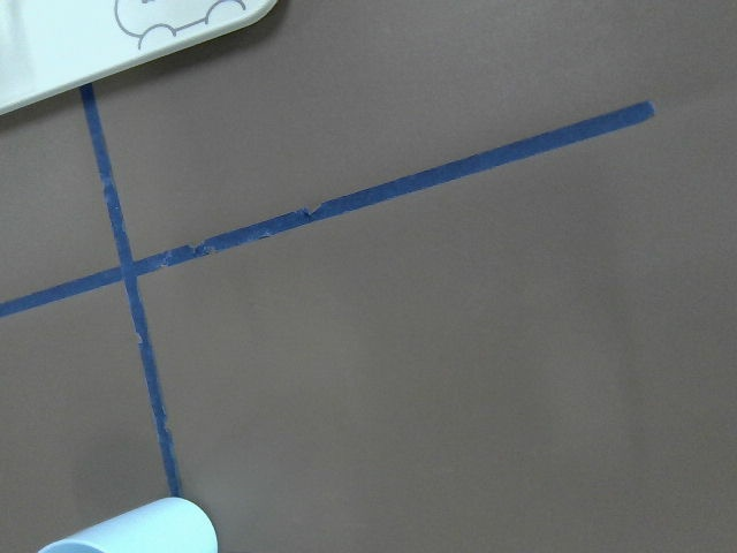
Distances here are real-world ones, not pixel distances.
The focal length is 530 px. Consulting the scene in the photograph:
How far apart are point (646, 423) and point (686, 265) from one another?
0.273ft

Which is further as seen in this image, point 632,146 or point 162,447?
point 162,447

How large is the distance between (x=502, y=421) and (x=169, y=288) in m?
0.219

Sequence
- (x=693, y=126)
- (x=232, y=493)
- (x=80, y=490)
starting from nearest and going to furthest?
(x=693, y=126)
(x=232, y=493)
(x=80, y=490)

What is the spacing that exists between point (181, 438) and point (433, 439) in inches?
6.33

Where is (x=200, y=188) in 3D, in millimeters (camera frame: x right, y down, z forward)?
(-107, -55, 337)

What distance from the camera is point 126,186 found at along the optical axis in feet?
1.150

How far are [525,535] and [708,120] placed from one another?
23.6cm

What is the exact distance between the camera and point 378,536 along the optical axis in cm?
30.7

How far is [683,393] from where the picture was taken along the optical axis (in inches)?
10.61

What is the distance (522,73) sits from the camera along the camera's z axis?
29.0 cm

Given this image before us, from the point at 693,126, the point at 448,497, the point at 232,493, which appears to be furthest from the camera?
the point at 232,493

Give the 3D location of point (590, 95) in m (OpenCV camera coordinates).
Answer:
(0.117, -0.095, 0.282)

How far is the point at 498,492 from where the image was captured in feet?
0.955

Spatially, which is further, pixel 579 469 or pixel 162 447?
pixel 162 447

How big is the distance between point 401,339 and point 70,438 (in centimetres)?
23.8

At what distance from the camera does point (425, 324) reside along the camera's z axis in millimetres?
302

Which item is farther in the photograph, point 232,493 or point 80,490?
point 80,490

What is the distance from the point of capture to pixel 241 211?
0.330 m

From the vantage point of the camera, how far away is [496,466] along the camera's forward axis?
0.291 m

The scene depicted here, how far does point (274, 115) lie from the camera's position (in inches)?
12.81

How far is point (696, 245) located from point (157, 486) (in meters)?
0.345

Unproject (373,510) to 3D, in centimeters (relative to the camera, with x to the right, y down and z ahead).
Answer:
(0.2, 13.6, 30.8)
